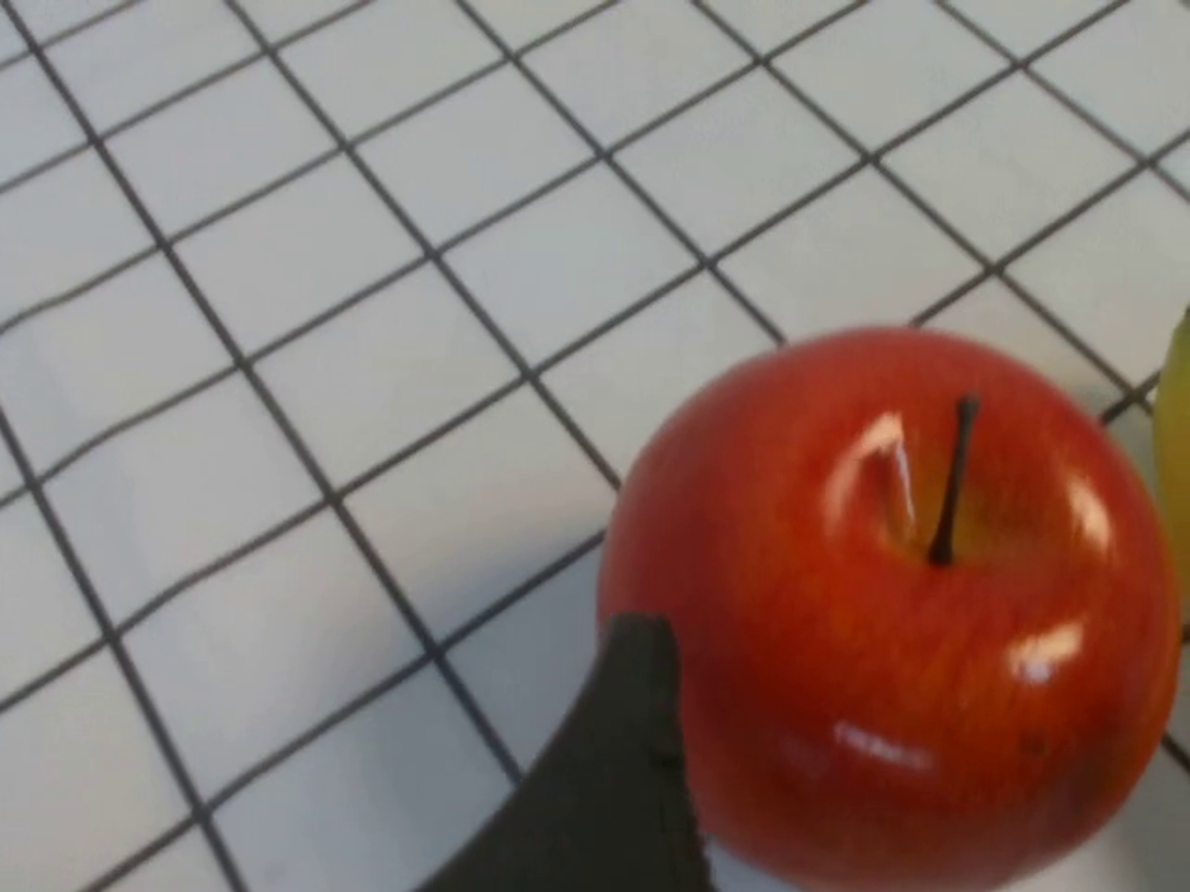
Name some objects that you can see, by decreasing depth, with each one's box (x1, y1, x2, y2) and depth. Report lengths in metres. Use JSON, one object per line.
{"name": "yellow fruit", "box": [1153, 310, 1190, 613], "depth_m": 0.201}
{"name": "red apple", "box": [599, 329, 1179, 892], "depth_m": 0.138}

